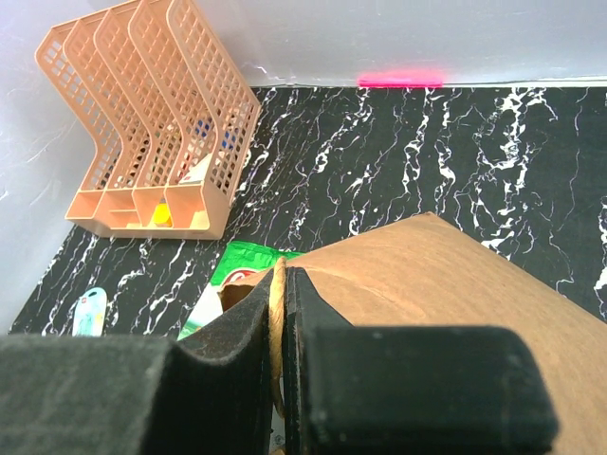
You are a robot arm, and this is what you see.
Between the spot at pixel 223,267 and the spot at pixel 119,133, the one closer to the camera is the spot at pixel 223,267.
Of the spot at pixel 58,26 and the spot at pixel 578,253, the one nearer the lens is the spot at pixel 578,253.
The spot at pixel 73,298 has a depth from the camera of 753 mm.
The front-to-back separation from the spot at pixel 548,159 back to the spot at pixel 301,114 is 227 mm.
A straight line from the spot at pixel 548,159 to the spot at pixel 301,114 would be 437 mm long.
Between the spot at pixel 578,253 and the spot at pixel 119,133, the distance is 805 mm.
